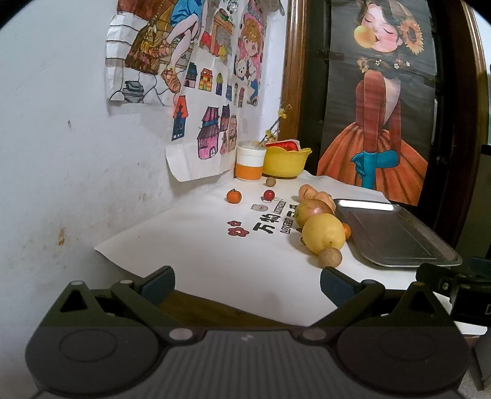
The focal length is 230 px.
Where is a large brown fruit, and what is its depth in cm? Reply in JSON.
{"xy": [311, 207], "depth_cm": 34.2}
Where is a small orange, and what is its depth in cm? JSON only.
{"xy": [234, 195], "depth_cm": 44.6}
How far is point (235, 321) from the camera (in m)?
0.185
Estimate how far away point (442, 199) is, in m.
0.876
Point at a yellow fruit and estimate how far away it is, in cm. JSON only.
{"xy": [322, 230], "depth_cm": 26.6}
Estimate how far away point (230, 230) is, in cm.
33.6
